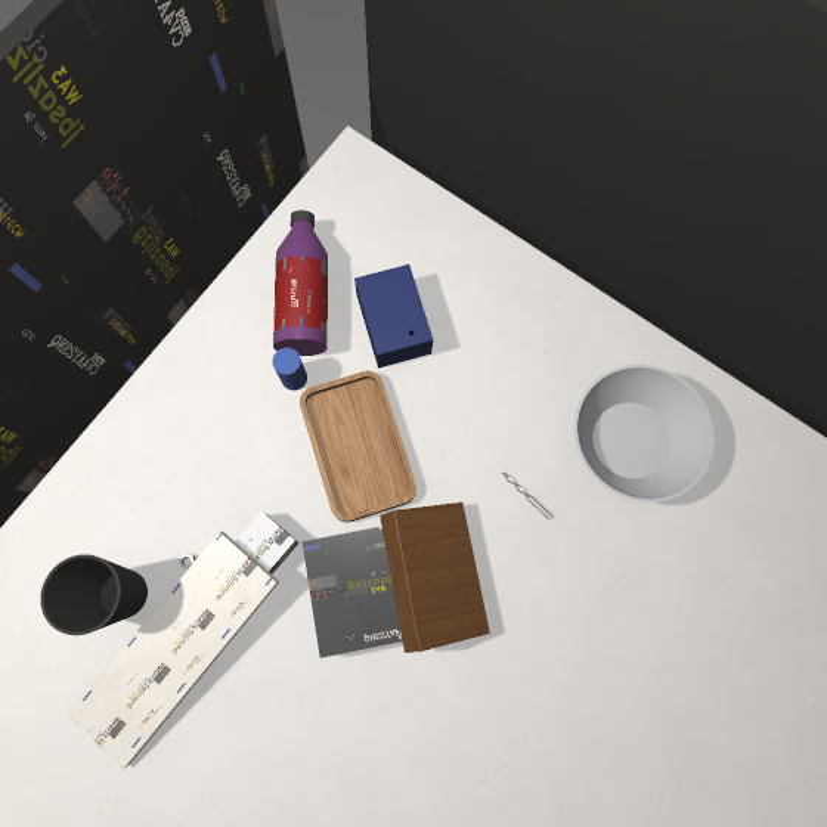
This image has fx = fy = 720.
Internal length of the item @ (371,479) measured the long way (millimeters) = 153 millimeters
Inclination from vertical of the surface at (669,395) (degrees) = 34°
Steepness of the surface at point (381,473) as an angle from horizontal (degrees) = 0°
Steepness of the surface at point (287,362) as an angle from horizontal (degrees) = 0°
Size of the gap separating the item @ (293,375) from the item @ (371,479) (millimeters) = 10 millimeters
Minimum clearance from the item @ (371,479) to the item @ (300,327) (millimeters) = 38 millimeters
